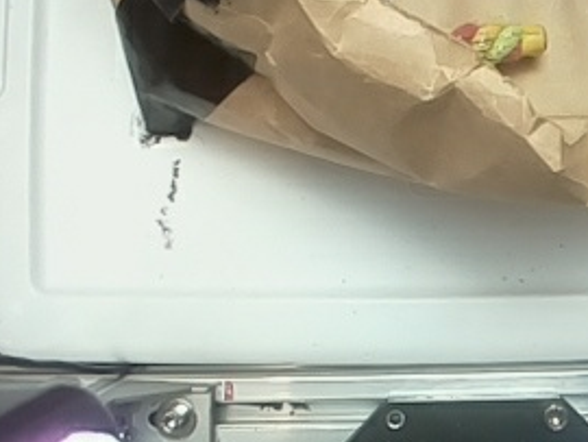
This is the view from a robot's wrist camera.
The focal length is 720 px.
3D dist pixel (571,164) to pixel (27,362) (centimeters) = 25
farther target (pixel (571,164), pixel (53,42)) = pixel (53,42)
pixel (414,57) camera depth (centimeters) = 18
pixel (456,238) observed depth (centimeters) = 29
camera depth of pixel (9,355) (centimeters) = 32
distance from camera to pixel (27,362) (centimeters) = 32
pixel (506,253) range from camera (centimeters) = 28
